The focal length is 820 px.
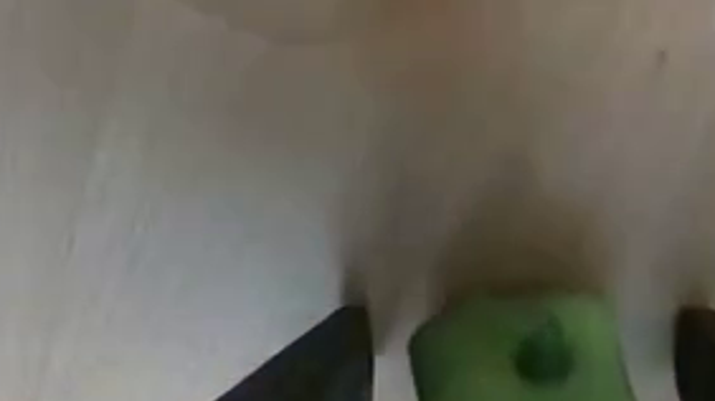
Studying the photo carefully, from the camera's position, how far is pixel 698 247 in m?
0.09

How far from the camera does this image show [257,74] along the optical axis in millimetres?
89

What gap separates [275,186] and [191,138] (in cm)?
1.1

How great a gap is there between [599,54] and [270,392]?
0.05 metres

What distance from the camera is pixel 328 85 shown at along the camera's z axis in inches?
3.47

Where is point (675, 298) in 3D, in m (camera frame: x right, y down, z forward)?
(0.038, 0.012, 0.095)

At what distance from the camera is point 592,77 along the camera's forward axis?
0.272 ft

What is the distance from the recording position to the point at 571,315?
0.09 meters

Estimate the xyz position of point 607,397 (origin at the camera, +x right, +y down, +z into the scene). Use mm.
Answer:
(27, 21, 85)

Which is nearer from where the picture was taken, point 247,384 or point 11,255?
point 247,384

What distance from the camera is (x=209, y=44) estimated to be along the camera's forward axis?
0.289ft

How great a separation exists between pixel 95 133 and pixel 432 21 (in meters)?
0.04

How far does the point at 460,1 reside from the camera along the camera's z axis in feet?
0.27

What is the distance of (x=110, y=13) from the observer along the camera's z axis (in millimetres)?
88

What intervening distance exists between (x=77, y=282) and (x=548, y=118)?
62 millimetres

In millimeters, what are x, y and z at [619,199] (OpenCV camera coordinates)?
(29, 0, 89)

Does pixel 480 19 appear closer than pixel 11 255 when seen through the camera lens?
Yes

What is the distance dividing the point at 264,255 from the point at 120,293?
0.02 meters

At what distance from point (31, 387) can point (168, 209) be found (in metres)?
0.04

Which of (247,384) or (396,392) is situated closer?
(247,384)

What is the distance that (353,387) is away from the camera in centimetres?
9.1
